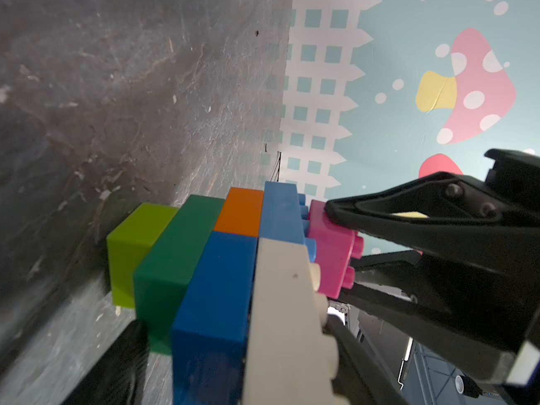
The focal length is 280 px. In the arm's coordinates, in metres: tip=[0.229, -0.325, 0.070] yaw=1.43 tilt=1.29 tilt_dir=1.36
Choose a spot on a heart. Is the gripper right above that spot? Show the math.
Heart: pixel (198, 264)
Where the gripper would land: (166, 317)
Error right in the picture ≈ 0.016 m
Error up in the picture ≈ 0.011 m
Picture right, in the arm's axes = (cos(yaw), sin(yaw)) = (cos(1.43), sin(1.43)) = (0.140, 0.990)
Picture up, in the arm's axes = (-sin(yaw), cos(yaw)) = (-0.990, 0.140)
Move = error right × picture right + error up × picture up = 0.016 × (0.140, 0.990) + 0.011 × (-0.990, 0.140) = (-0.009, 0.017) m
New position = tip + move = (0.229, -0.325) + (-0.009, 0.017) = (0.220, -0.308) m
Distance to move = √((-0.009)² + 0.017²) = 0.019 m
Lined up (within 0.02 m)? 0.019 < 0.02, so yes
